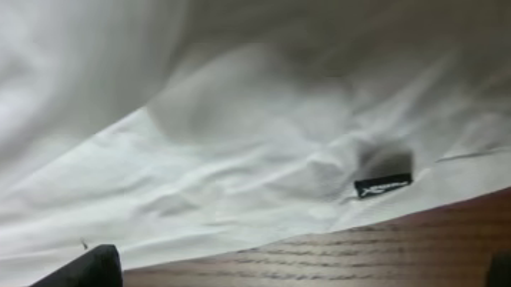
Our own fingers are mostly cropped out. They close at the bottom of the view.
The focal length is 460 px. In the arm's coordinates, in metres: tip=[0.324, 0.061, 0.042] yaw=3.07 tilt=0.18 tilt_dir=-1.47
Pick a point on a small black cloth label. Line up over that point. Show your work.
Small black cloth label: pixel (371, 187)
Where the gripper would land: (308, 180)
Error right in the image ~ 0.020 m
Error up in the image ~ -0.002 m
Image right, in the arm's axes = (cos(yaw), sin(yaw)) = (cos(3.07), sin(3.07)) = (-0.997, 0.072)
Image up, in the arm's axes = (-sin(yaw), cos(yaw)) = (-0.072, -0.997)
Move = error right * image right + error up * image up = 0.020 * (-0.997, 0.072) + (-0.002) * (-0.072, -0.997) = (-0.020, 0.003) m
Goal = tip + move = (0.324, 0.061) + (-0.020, 0.003) = (0.304, 0.064) m
Distance to move = sqrt((-0.020)**2 + 0.003**2) = 0.02022 m
Lined up to begin with (within 0.02 m)? 0.02022 >= 0.02, so no
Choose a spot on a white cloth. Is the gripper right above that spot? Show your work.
White cloth: pixel (174, 40)
Where the gripper would land: (308, 180)
Error right in the image ~ -0.040 m
Error up in the image ~ 0.044 m
Image right, in the arm's axes = (cos(yaw), sin(yaw)) = (cos(3.07), sin(3.07)) = (-0.997, 0.072)
Image up, in the arm's axes = (-sin(yaw), cos(yaw)) = (-0.072, -0.997)
Move = error right * image right + error up * image up = -0.040 * (-0.997, 0.072) + 0.044 * (-0.072, -0.997) = (0.037, -0.047) m
Goal = tip + move = (0.324, 0.061) + (0.037, -0.047) = (0.361, 0.014) m
Distance to move = sqrt(0.037**2 + (-0.047)**2) = 0.060 m
Lined up (within 0.02 m)? 0.060 >= 0.02, so no
